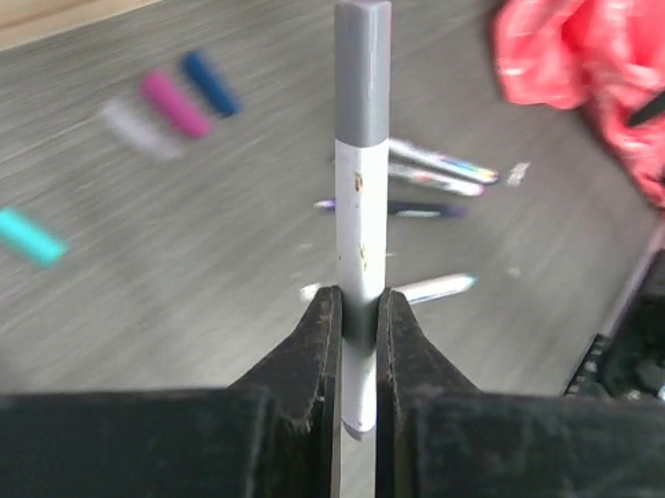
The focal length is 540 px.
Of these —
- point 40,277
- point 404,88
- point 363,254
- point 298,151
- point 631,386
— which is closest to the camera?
point 363,254

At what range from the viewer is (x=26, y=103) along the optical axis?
0.863 ft

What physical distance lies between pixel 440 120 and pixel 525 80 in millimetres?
119

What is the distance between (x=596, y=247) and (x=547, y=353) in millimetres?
137

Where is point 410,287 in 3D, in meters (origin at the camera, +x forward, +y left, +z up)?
(0.352, -0.051, -0.025)

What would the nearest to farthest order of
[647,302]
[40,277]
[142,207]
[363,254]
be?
[363,254]
[40,277]
[142,207]
[647,302]

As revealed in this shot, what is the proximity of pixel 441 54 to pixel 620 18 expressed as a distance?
6.63 inches

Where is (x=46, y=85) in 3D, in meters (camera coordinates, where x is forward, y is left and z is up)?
(0.270, 0.141, 0.081)

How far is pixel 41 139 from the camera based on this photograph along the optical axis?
0.263 metres

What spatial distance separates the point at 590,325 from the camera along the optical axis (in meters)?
0.455

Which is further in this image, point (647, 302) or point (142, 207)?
point (647, 302)

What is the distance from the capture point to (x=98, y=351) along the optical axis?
253mm

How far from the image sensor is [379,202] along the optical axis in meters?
0.129

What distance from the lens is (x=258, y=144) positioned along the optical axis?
325 millimetres

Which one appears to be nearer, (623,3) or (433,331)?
(433,331)

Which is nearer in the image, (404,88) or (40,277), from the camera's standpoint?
(40,277)

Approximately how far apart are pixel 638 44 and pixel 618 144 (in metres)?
0.096

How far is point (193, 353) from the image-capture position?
10.80 inches

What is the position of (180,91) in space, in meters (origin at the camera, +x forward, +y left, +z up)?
(0.307, 0.085, 0.089)

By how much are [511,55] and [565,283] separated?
0.208 metres

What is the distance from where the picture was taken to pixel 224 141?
0.314 m

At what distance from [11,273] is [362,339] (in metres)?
0.178

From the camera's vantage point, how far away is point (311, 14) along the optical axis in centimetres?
37.4
